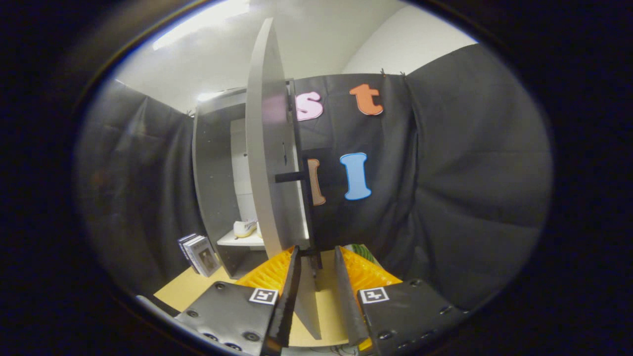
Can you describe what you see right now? I see my two gripper fingers with orange parts in front of a grey cabinet with its door open, with black cloth and colourful letters behind it.
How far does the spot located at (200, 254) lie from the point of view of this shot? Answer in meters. The spot located at (200, 254) sits about 0.588 m away.
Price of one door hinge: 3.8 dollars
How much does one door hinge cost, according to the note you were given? 3.8 dollars
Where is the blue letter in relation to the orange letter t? The blue letter is below the orange letter t.
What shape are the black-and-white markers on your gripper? Square
